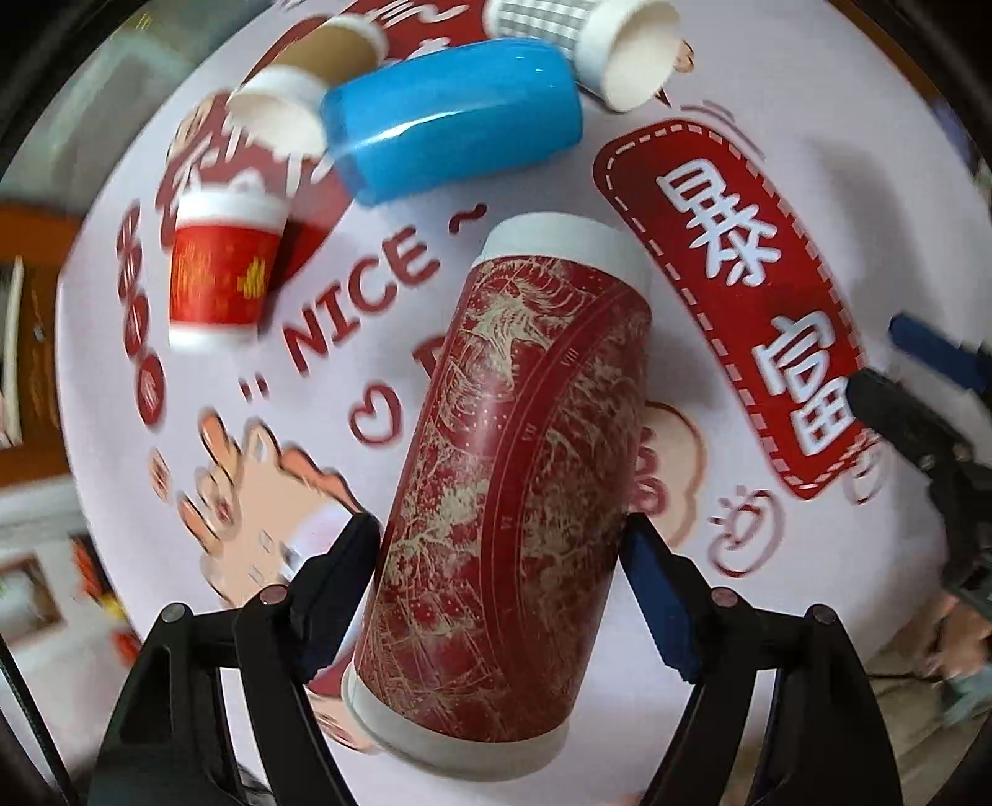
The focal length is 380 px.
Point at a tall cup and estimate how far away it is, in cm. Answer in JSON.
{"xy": [497, 563], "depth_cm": 8.5}
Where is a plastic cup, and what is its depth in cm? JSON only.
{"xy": [229, 233], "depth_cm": 14.1}
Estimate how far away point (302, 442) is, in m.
0.198
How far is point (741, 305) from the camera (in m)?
0.157
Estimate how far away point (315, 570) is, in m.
0.083
